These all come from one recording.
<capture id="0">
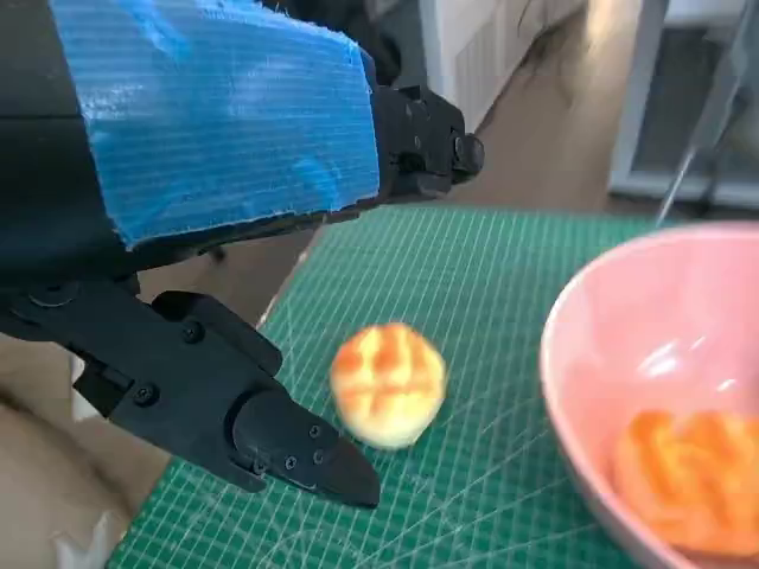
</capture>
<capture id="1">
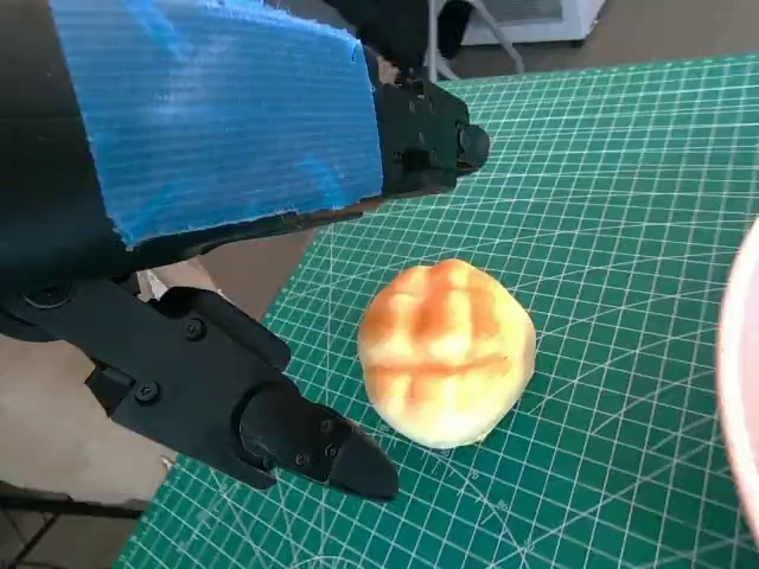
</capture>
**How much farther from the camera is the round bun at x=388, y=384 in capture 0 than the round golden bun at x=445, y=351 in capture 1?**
0.105 m.

